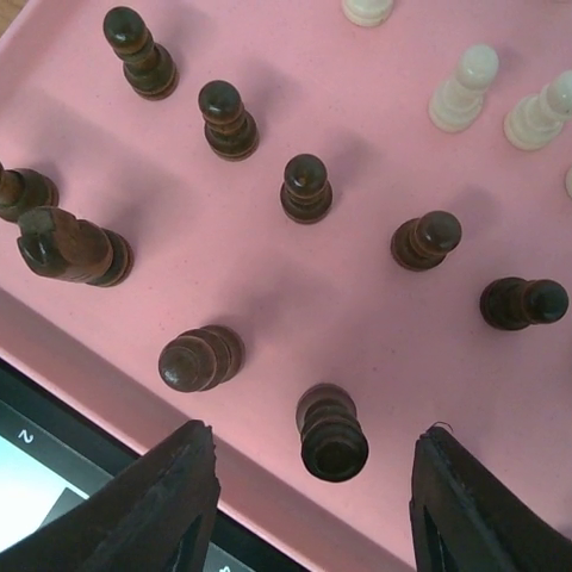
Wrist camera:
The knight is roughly 0.6 inches across.
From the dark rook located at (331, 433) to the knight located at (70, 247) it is 2.9 inches.
